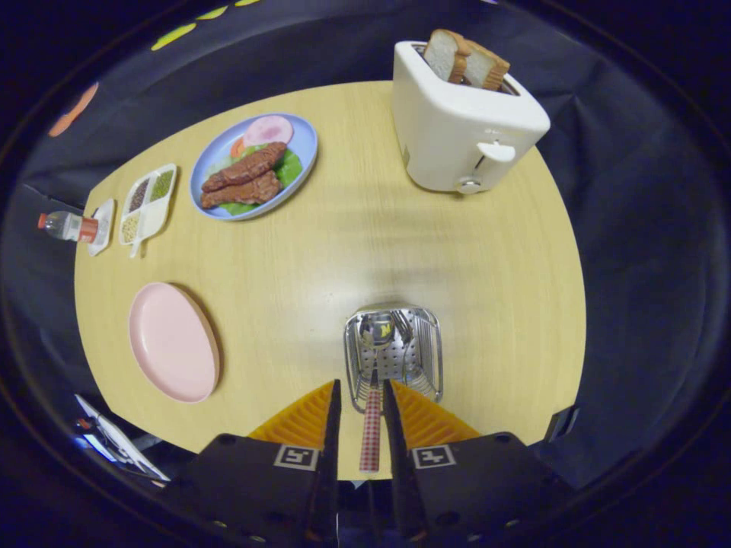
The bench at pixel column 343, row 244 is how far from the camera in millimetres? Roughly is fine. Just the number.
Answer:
303
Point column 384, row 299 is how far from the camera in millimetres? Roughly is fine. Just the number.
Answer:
293
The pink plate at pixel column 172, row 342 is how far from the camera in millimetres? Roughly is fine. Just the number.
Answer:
285
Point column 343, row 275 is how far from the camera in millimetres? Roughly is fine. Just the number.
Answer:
298
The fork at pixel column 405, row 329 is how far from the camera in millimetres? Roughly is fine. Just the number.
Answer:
270
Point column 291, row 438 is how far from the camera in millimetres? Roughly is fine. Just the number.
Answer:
72
